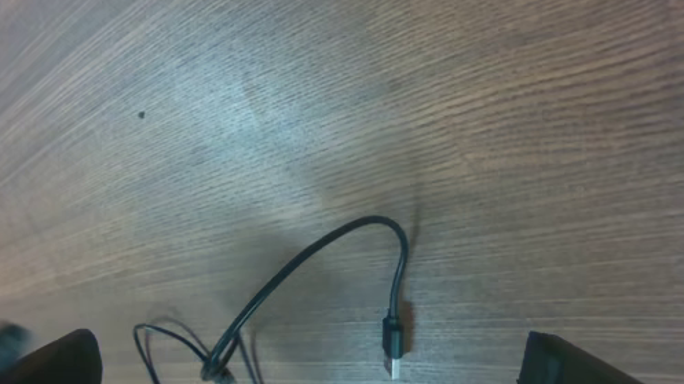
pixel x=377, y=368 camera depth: 249 mm
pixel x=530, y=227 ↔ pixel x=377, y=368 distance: 116 mm
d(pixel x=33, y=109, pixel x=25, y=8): 72 mm
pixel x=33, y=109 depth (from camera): 325 mm
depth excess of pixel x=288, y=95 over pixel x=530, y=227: 33 mm
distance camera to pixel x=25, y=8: 297 mm
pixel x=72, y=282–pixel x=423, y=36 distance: 350 mm
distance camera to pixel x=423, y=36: 189 mm
